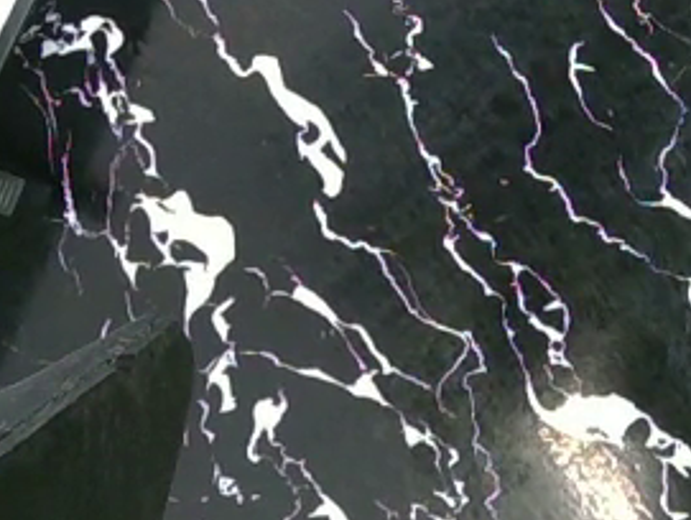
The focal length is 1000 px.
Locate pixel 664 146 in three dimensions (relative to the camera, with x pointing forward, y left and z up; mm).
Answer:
(278, -92, 33)

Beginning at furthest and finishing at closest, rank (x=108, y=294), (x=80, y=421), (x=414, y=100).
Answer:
1. (x=108, y=294)
2. (x=414, y=100)
3. (x=80, y=421)

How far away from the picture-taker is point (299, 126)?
31.7 centimetres

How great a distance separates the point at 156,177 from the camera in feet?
1.10

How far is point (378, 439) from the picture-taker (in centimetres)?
30.7

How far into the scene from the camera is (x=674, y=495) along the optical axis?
27.6 centimetres

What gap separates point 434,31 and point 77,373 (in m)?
0.21

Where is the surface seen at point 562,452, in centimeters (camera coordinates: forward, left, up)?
(28.8, -6.3, -5.6)

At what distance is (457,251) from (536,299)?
2.8 cm

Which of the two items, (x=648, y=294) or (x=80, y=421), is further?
(x=648, y=294)

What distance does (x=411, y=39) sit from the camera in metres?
0.30

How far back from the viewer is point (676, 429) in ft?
0.91

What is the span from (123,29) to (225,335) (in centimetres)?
10.8

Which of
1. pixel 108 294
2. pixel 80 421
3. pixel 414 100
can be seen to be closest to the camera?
pixel 80 421

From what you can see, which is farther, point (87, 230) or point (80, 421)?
point (87, 230)

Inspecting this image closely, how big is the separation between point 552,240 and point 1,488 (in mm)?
216

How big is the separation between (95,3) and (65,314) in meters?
0.10

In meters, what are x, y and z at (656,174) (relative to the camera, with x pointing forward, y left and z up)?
(0.279, -0.090, 0.025)

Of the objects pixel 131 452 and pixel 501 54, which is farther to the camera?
pixel 501 54

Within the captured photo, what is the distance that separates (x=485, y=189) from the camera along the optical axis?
11.66 inches

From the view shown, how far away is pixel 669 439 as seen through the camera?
0.908ft

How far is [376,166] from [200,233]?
0.06m

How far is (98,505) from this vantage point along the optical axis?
0.394 feet
